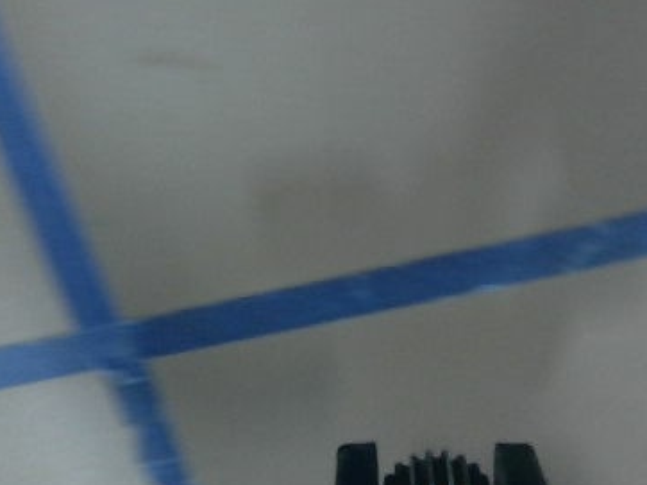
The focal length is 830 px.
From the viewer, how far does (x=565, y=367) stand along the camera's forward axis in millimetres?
203

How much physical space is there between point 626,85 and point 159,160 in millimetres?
111

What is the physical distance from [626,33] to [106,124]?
124mm

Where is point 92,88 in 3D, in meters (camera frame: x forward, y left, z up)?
(0.198, 0.055, 0.036)

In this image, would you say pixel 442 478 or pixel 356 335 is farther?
pixel 356 335

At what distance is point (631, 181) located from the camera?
190 millimetres

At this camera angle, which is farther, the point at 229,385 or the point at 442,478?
the point at 229,385

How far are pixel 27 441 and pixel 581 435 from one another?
0.469 ft

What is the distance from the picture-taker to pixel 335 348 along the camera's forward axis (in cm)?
20.7

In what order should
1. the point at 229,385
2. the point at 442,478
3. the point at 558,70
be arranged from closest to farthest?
the point at 442,478, the point at 558,70, the point at 229,385

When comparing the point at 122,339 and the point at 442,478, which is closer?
the point at 442,478

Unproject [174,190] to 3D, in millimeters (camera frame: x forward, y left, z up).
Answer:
(202, 36, 13)

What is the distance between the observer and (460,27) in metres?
0.187

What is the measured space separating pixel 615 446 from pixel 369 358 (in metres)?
0.067

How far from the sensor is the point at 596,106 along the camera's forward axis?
18.9 centimetres

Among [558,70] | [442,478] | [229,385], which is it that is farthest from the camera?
[229,385]

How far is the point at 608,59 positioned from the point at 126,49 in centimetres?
11.2

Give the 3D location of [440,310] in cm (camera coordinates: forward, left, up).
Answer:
(20.2, -2.9, -1.7)

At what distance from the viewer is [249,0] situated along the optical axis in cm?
18.9

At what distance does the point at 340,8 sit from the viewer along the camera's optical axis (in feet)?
0.617

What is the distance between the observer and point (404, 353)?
206 millimetres

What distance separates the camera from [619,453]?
21.1cm

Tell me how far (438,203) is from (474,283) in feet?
0.071
